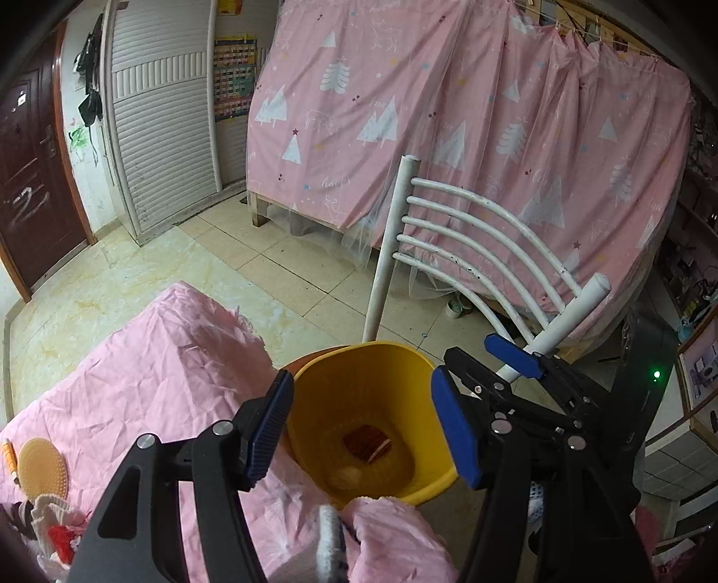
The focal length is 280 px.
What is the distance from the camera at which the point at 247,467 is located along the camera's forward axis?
6.7cm

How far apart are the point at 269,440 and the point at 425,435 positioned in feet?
1.324

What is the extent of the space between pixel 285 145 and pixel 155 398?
135.1 cm

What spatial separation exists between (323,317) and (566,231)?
43.92 inches

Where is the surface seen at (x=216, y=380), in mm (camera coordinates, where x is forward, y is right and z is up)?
(204, -122, -63)

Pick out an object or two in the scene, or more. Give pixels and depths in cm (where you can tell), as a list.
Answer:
- white chair (471,251)
- pink curtain (448,112): 85.6 cm

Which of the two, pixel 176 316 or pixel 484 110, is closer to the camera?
pixel 176 316

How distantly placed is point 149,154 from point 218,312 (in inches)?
66.87

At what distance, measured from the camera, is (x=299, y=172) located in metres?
1.222

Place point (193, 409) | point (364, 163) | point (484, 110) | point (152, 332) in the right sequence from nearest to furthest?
1. point (193, 409)
2. point (152, 332)
3. point (484, 110)
4. point (364, 163)

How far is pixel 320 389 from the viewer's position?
39.9 centimetres

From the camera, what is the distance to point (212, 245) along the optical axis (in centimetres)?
149.5

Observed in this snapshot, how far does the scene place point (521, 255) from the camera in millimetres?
334

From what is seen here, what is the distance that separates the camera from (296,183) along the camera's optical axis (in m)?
1.264

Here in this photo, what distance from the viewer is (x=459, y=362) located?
177 millimetres

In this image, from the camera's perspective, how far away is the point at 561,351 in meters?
1.026

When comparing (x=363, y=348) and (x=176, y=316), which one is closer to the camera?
(x=176, y=316)

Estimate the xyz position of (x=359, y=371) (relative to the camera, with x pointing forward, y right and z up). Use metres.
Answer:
(0.416, -0.002, -0.100)
